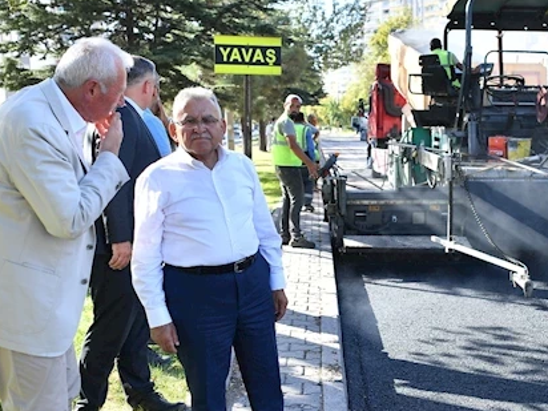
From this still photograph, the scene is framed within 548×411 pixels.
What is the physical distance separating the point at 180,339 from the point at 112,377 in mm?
1846

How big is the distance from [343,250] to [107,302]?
4.66 m

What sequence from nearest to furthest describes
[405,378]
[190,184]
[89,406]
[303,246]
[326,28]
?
[190,184] < [89,406] < [405,378] < [303,246] < [326,28]

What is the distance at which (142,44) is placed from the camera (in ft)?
62.8

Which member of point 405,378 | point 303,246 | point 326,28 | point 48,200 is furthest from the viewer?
point 326,28

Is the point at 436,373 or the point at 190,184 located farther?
the point at 436,373

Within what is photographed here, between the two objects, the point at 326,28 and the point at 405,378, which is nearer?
the point at 405,378

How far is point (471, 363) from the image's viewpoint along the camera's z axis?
222 inches

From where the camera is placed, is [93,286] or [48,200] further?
[93,286]

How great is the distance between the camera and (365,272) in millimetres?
9109

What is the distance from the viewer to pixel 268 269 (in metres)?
3.80

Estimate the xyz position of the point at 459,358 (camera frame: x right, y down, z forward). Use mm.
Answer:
(1313, 1087, 5780)

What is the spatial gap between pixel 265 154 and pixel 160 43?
52.9 feet

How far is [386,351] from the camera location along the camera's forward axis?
606 centimetres

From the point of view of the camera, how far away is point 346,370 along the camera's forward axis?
5.65 meters

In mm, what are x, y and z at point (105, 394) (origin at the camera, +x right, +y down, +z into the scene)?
(-867, 984, 4454)

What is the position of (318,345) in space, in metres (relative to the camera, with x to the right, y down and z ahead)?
(0.32, 1.01, 6.00)

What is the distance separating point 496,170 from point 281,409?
521 cm

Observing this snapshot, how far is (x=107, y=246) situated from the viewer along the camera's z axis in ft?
14.7

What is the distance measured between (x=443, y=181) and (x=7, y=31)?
13.4m

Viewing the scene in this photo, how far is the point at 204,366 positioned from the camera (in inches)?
142

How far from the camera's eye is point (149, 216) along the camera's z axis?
3.56m

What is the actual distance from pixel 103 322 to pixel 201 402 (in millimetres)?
979
